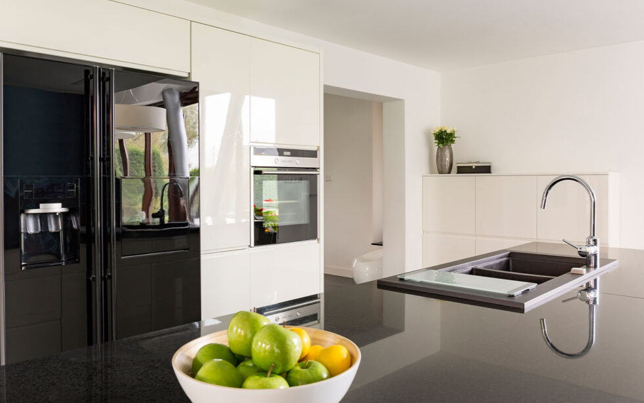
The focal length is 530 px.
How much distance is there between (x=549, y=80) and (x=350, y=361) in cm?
511

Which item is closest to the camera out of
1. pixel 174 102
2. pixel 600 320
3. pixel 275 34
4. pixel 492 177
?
pixel 600 320

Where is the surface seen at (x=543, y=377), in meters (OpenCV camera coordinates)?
(0.41, 0.32, 0.98)

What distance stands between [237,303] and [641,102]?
155 inches

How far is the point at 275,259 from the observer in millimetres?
3420

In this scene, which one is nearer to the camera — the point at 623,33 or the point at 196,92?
the point at 196,92

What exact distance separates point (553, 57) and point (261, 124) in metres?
3.34

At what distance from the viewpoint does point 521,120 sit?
17.7ft

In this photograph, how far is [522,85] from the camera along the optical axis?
5368 millimetres

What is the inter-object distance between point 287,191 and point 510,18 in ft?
7.07

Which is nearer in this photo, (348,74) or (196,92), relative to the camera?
(196,92)

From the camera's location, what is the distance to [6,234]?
2228 millimetres

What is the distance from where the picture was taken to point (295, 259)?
355cm

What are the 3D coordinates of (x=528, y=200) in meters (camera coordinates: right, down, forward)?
(1.89, -0.01, 4.83)

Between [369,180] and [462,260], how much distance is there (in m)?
4.21

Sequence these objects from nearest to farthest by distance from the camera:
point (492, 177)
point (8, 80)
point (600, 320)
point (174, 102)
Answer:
point (600, 320) → point (8, 80) → point (174, 102) → point (492, 177)

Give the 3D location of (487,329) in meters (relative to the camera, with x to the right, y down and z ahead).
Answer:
(0.41, 0.32, 1.30)

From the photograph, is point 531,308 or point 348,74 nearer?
point 531,308

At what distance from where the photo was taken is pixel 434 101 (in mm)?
5983

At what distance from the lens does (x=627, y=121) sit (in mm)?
4727

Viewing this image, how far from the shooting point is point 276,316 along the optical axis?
141cm

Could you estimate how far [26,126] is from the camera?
2.27 meters

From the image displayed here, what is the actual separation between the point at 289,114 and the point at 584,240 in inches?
109
